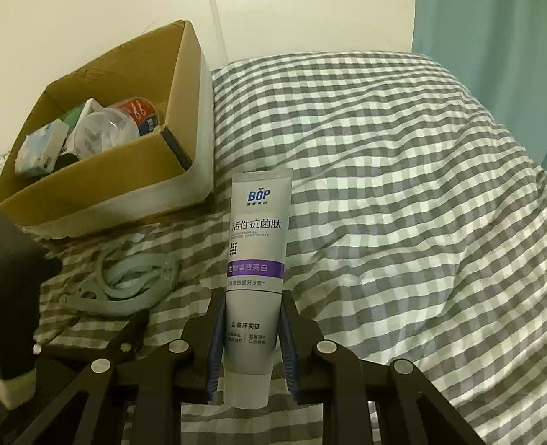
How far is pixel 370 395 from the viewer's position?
0.063m

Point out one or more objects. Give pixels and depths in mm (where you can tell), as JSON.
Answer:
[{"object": "pale blue packet", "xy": [41, 151], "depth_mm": 156}, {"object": "clear round plastic tub", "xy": [105, 133]}, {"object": "purple band", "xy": [257, 267]}, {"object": "red-labelled tin", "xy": [142, 114], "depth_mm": 212}, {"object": "grey-and-white checked bed cover", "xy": [398, 201], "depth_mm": 202}]

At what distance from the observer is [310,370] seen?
70 mm

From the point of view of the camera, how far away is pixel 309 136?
0.230 meters

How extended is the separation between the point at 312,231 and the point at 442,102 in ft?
0.768

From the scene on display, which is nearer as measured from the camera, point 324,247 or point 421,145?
point 324,247

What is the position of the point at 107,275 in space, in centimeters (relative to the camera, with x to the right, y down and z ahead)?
(-14.6, 4.6, 19.0)

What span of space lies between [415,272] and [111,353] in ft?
0.677

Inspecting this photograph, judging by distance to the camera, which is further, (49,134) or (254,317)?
(49,134)

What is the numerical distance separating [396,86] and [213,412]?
351 mm

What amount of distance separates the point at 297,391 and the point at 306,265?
11.2 centimetres

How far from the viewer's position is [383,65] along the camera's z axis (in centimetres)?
27.7

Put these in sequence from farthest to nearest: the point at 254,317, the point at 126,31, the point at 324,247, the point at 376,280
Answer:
the point at 126,31 > the point at 324,247 > the point at 376,280 > the point at 254,317

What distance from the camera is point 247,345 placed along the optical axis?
100 mm

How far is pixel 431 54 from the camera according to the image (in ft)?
1.140

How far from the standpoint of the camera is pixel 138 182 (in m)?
0.160

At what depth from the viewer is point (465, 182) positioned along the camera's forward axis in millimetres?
186

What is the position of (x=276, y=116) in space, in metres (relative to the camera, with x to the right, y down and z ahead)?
(0.005, -0.106, 0.243)
